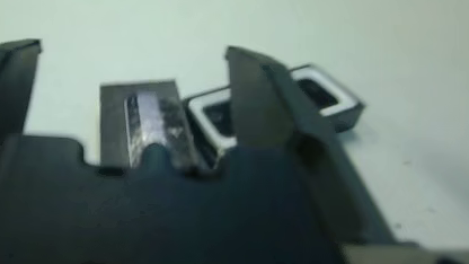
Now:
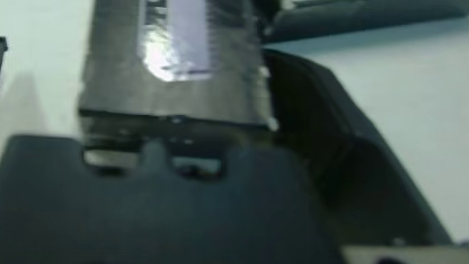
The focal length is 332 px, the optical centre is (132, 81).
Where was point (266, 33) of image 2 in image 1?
hidden
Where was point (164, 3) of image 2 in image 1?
hidden
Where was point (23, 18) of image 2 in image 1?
hidden
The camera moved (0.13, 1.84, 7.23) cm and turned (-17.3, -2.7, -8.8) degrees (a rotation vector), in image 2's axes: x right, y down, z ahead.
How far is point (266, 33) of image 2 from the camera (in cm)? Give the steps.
Same point in image 1: hidden, so can't triangulate
Estimated depth ≈ 13.4 cm
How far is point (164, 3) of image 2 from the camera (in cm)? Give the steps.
Same point in image 1: hidden, so can't triangulate
Estimated depth ≈ 11.0 cm
